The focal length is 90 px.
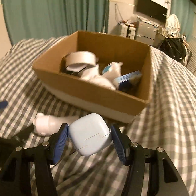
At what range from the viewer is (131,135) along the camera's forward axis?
0.541 feet

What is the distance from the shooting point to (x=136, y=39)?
4.782 ft

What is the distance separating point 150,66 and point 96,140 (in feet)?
0.535

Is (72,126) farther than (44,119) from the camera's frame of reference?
No

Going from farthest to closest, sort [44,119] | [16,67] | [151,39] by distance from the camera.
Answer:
[151,39], [16,67], [44,119]

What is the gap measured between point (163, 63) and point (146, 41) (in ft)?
5.543

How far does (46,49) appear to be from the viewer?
0.322 meters

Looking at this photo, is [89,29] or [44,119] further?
[89,29]

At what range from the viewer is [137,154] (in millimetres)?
62

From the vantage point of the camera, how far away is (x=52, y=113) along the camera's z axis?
0.692 feet

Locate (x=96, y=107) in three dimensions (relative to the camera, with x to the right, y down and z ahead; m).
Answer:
(-0.003, 0.017, 0.179)

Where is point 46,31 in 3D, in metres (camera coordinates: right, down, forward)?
(-0.717, -1.002, 0.989)

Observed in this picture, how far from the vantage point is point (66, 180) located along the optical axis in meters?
0.113

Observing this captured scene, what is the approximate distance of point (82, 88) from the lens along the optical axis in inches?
5.68

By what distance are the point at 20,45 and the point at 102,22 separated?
2051 millimetres

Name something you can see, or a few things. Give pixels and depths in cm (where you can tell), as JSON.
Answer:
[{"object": "cardboard box", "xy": [94, 93], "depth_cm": 14.2}, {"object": "black bag", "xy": [173, 45]}, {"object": "blue packet", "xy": [130, 77], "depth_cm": 21.1}, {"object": "tape roll", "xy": [80, 59], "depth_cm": 21.5}, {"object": "pale blue rounded case", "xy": [90, 134], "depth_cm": 10.4}]

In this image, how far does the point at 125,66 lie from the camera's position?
28.5 centimetres

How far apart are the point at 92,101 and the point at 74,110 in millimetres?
76
